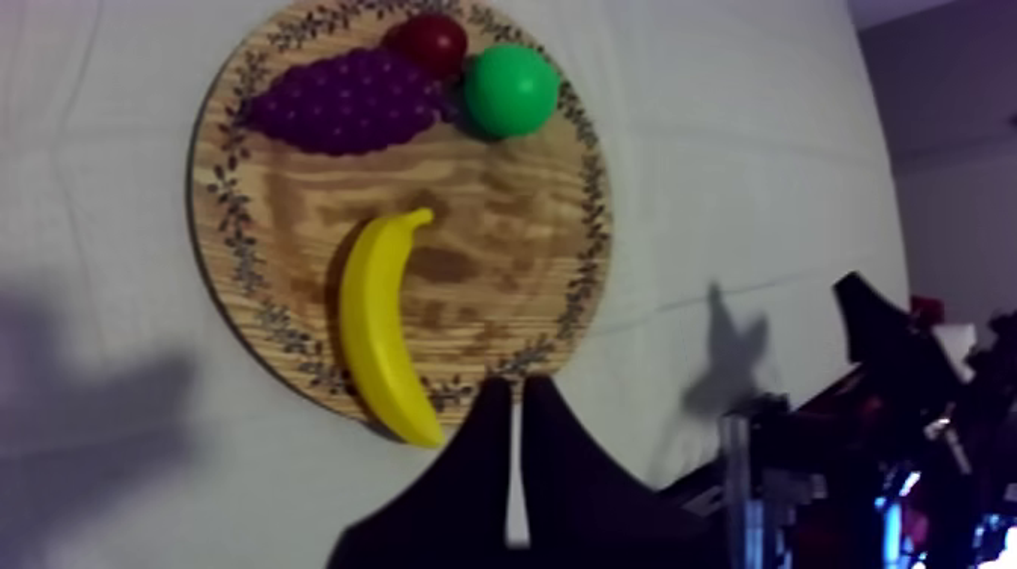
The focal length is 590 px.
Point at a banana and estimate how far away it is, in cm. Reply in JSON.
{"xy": [376, 353], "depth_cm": 32.6}
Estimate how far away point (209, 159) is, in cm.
31.3
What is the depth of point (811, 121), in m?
0.771
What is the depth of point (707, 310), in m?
0.562
